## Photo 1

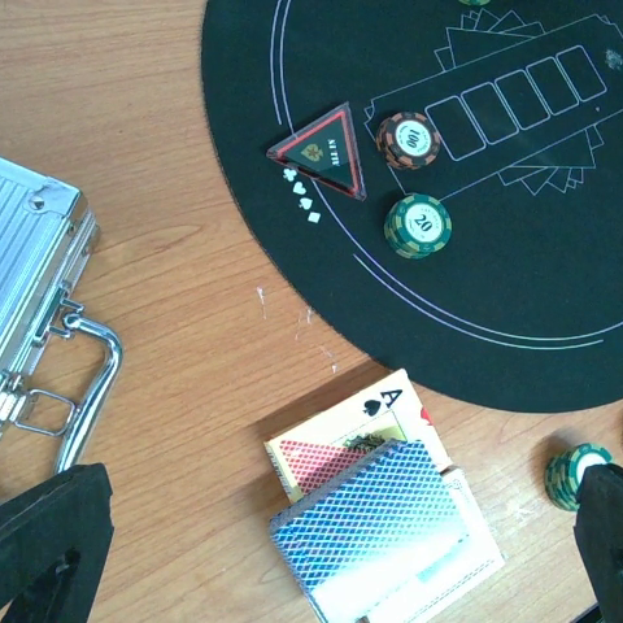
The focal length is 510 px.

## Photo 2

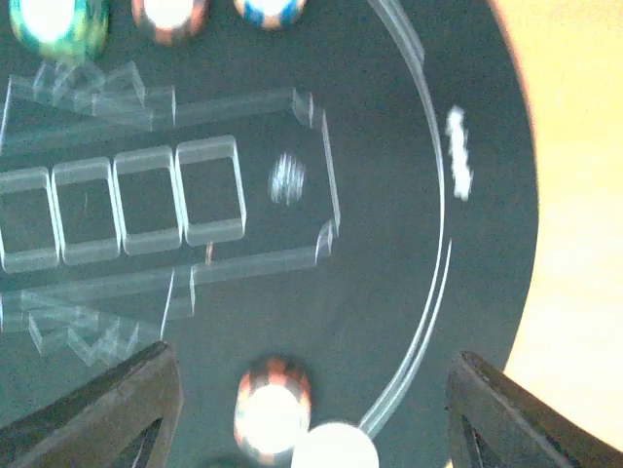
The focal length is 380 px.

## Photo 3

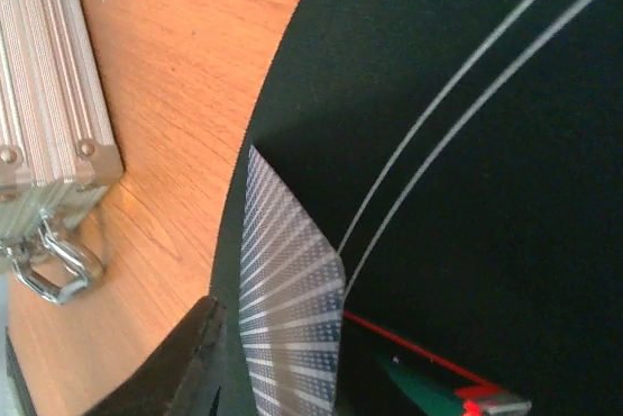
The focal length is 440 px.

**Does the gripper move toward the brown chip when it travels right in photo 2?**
No

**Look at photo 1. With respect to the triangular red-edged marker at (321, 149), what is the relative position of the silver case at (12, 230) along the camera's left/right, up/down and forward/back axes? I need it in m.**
0.132 metres to the left, 0.073 metres down, 0.118 metres back

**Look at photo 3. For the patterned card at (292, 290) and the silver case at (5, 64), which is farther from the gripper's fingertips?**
The silver case

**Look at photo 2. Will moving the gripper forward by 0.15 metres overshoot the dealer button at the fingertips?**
Yes

